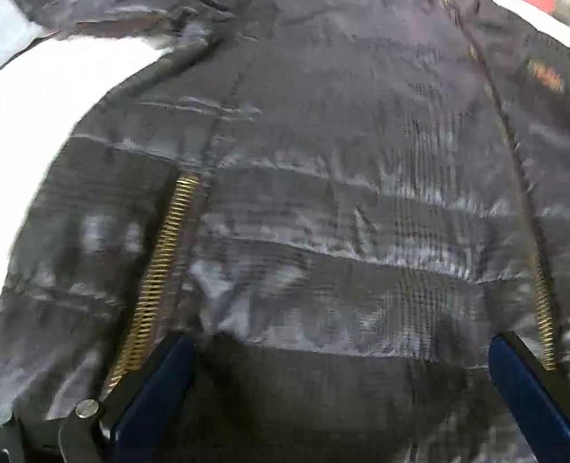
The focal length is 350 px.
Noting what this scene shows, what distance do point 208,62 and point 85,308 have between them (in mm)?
166

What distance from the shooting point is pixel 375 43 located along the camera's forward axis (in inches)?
9.29

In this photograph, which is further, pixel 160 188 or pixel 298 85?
pixel 298 85

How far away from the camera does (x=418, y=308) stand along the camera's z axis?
0.404ft

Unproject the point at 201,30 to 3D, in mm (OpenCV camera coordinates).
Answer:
(-63, -138, 207)

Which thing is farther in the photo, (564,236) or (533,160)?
(533,160)

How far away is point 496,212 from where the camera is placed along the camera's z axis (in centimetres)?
14.9

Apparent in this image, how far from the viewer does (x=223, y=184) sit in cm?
15.3

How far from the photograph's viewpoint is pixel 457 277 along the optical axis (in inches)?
5.12

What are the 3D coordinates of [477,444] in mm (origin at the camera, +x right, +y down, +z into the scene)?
(65, 76, 91)

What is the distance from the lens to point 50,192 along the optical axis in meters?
0.141

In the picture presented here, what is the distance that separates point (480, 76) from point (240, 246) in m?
0.233

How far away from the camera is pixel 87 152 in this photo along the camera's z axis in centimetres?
15.2

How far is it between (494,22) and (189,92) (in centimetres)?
35.6

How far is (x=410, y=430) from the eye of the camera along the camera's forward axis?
3.83 inches

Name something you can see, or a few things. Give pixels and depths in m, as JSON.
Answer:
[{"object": "dark quilted jacket", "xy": [351, 163], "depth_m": 0.163}]

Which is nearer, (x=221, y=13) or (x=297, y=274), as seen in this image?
(x=297, y=274)

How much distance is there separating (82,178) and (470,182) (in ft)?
0.639
